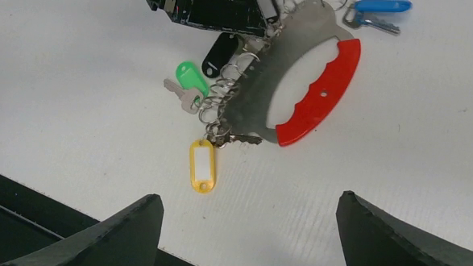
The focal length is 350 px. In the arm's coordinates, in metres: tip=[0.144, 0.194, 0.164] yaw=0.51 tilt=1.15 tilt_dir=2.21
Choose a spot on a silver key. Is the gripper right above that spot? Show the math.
Silver key: at (190, 94)
Going straight down, the gripper lands at: (299, 222)
Offset right in the image ≈ -0.102 m
Offset up in the image ≈ 0.126 m
Image right, in the arm's axes = (cos(yaw), sin(yaw)) = (cos(0.51), sin(0.51)) = (0.873, 0.488)
Image up, in the arm's axes = (-sin(yaw), cos(yaw)) = (-0.488, 0.873)
Move = offset right × image right + offset up × image up = -0.102 × (0.873, 0.488) + 0.126 × (-0.488, 0.873) = (-0.151, 0.060) m
New position = tip + move = (0.144, 0.194) + (-0.151, 0.060) = (-0.007, 0.254) m
Distance to move = √((-0.151)² + 0.060²) = 0.162 m
Lined up (within 0.02 m)? 0.162 ≥ 0.02, so no
